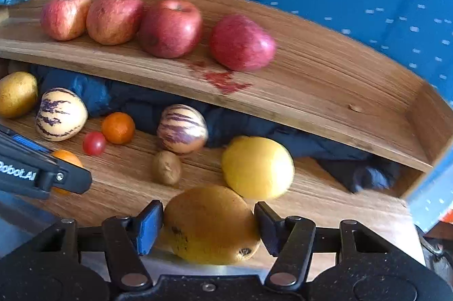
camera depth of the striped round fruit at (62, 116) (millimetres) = 205
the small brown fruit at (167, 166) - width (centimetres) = 2.5
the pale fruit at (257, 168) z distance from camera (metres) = 0.202
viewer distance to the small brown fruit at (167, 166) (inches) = 8.3
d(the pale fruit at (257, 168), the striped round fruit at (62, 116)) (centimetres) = 18.0
